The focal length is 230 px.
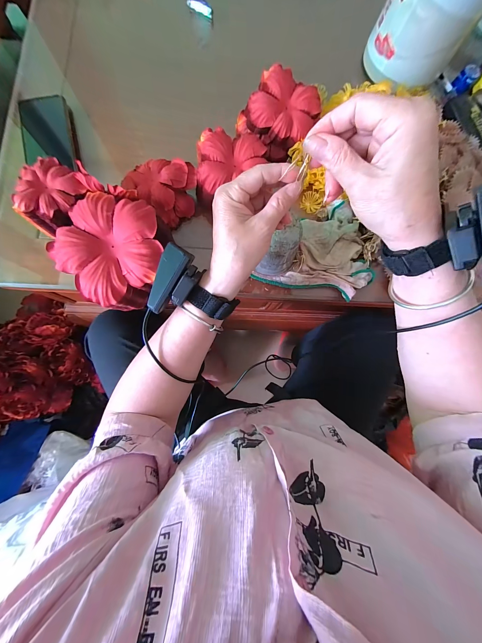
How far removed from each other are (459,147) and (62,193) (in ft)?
2.04

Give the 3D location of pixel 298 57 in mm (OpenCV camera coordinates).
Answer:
(179, -819, 724)

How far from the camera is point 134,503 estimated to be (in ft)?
0.67

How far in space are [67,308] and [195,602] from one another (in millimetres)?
597

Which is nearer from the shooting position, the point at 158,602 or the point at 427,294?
the point at 158,602

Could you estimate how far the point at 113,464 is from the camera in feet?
0.72

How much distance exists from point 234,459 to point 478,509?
19.4 centimetres

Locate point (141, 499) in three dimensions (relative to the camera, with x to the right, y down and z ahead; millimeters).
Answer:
(-89, 160, 211)

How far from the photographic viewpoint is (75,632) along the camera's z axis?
123 mm

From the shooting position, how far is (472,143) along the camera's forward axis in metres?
0.40

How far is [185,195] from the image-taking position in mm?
378

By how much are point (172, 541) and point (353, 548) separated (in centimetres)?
12.0

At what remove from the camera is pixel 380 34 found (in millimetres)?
406

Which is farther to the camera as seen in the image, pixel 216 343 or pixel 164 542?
pixel 216 343

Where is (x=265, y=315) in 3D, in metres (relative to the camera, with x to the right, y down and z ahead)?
(0.060, -0.016, 0.570)

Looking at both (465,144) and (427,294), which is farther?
(465,144)

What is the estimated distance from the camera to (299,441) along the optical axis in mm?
246

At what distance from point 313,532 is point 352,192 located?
0.830 feet

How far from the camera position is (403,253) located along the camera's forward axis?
0.619 feet

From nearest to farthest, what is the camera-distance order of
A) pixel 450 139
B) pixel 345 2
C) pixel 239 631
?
pixel 239 631, pixel 450 139, pixel 345 2

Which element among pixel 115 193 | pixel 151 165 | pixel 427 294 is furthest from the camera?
pixel 151 165

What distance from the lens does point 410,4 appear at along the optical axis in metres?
0.36

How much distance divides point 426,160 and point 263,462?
0.26m
